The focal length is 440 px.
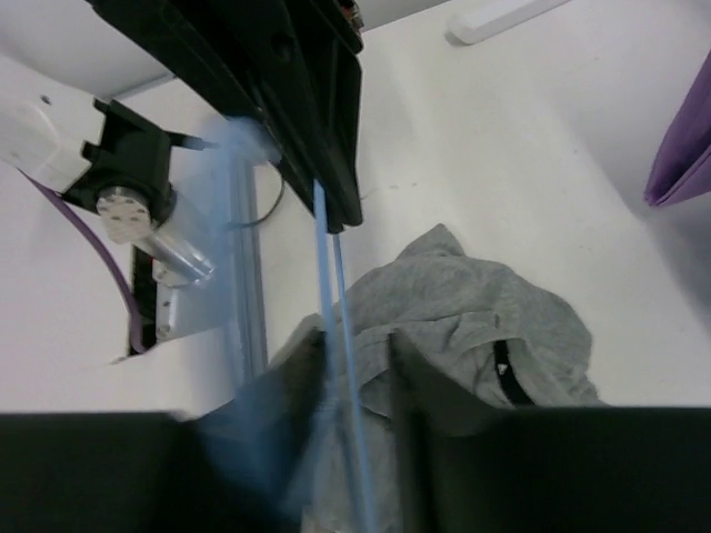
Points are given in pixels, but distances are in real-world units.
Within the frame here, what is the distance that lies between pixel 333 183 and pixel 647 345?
0.902 feet

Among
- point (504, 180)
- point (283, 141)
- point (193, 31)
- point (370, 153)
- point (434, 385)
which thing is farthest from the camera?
point (370, 153)

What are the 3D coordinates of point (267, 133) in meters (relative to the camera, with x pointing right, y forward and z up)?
(-0.037, 0.172, 0.053)

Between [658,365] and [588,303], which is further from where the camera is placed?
[588,303]

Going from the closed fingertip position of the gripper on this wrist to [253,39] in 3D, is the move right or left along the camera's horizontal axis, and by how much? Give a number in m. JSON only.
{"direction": "left", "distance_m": 0.034}

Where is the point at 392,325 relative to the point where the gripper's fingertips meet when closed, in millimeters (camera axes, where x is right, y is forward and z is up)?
(22, 131, -13)

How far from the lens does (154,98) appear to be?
0.612 meters

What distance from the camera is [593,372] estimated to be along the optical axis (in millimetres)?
319

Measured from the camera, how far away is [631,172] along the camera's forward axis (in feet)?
1.250

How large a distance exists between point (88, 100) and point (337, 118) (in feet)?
0.771

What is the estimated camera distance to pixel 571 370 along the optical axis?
260 mm

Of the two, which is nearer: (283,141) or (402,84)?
(283,141)

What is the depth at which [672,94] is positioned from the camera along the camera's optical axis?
40.3cm

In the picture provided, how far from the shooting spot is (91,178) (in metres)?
0.318

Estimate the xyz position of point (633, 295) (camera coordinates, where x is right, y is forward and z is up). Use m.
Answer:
(0.211, 0.335, -0.021)

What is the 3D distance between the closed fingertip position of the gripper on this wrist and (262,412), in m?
0.070

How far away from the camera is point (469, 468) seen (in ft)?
0.199

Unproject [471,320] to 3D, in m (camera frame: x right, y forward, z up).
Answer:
(0.069, 0.273, -0.032)

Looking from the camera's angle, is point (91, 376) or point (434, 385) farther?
point (91, 376)

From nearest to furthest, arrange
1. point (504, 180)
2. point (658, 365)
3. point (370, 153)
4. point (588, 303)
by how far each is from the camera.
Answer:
point (658, 365) < point (588, 303) < point (504, 180) < point (370, 153)

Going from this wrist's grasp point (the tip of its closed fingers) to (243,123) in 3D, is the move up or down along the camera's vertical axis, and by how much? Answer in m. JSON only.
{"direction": "up", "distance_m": 0.080}

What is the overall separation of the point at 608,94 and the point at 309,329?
1.198 ft

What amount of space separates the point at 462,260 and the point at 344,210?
0.478ft

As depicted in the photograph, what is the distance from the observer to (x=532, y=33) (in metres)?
0.483

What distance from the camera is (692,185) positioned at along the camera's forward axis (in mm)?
302

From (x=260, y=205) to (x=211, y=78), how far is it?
1.071ft

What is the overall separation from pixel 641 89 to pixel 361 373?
1.270 ft
